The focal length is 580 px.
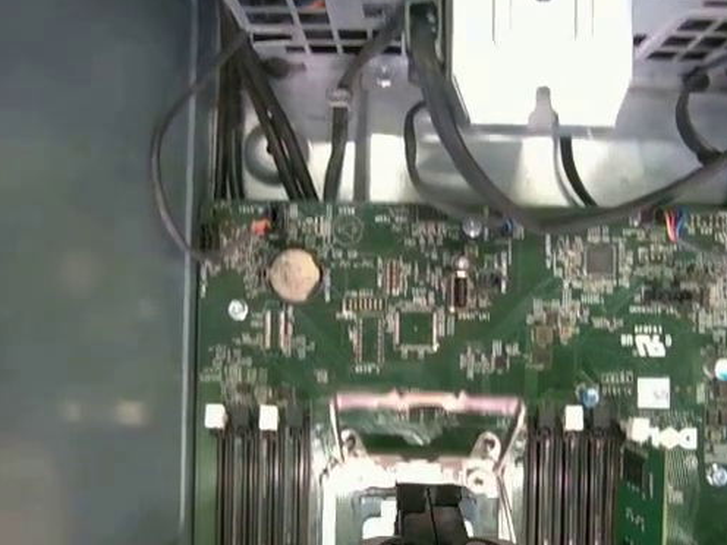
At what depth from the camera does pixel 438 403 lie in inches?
9.13

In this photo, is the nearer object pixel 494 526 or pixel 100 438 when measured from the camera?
pixel 100 438

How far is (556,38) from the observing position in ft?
0.500

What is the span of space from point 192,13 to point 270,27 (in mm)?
37

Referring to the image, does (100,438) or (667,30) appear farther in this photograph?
(667,30)

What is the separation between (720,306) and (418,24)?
6.44 inches

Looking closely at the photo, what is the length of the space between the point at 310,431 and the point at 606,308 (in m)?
0.129

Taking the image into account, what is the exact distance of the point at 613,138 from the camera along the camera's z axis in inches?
9.61

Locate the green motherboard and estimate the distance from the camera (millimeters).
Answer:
(513, 305), 232 millimeters

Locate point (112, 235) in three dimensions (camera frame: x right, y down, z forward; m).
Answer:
(-0.073, -0.011, 0.172)

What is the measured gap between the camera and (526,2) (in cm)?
15.3

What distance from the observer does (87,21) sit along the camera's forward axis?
6.14 inches

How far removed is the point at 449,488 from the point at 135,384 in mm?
105

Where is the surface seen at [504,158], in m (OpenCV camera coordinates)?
(0.061, -0.049, 0.247)

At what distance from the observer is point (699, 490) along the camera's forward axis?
224 millimetres

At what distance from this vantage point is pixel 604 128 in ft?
0.510

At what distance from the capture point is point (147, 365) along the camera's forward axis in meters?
0.198

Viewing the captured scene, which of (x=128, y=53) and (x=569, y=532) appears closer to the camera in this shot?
(x=128, y=53)
